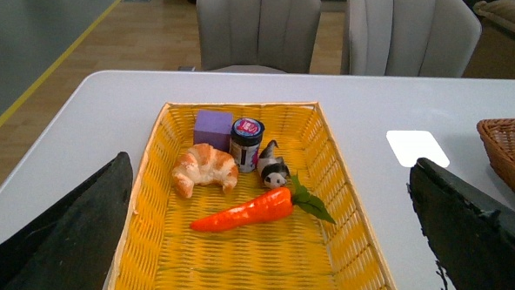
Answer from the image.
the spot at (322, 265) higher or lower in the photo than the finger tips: lower
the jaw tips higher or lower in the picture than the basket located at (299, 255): higher
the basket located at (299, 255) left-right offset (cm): 7.0 right
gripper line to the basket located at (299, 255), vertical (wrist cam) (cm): 32.0 down
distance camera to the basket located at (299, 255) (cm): 43.1
